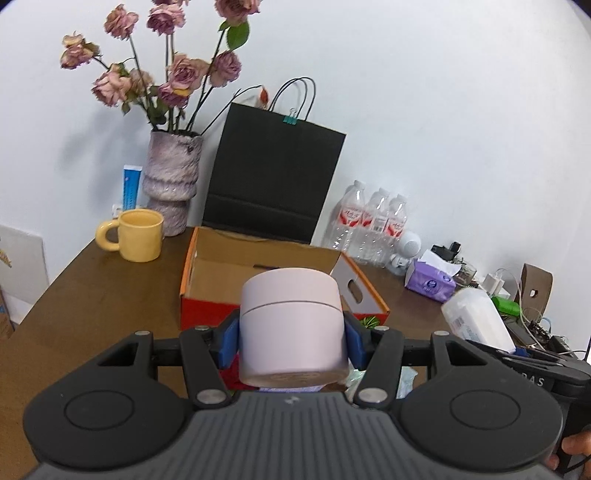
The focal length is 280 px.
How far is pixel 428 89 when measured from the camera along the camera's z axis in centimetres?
62.2

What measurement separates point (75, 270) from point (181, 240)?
0.269 m

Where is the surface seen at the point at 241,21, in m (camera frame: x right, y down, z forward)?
(-0.079, -0.350, 0.314)

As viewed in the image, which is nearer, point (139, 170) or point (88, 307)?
point (88, 307)

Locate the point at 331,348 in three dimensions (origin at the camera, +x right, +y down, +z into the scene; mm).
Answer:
(16, 41, 110)

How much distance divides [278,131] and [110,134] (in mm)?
453

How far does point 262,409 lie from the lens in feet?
0.180

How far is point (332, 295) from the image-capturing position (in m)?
0.127

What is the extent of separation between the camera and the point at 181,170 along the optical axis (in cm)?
53.8

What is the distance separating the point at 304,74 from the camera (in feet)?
1.897

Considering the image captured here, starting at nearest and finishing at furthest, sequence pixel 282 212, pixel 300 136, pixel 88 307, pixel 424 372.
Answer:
1. pixel 88 307
2. pixel 424 372
3. pixel 300 136
4. pixel 282 212

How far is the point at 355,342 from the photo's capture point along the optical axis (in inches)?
4.27

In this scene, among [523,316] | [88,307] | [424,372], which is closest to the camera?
[88,307]

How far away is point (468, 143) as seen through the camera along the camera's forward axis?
707 mm

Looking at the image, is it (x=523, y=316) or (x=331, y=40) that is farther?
(x=523, y=316)

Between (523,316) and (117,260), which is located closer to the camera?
(117,260)

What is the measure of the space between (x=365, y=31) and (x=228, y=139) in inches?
18.41

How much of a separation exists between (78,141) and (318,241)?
76.1cm

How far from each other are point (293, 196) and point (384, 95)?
380 mm

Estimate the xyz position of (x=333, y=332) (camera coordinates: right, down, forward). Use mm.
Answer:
(17, 36, 114)

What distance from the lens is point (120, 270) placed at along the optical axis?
438mm

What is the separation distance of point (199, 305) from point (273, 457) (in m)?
0.324

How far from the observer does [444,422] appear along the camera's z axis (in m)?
0.045
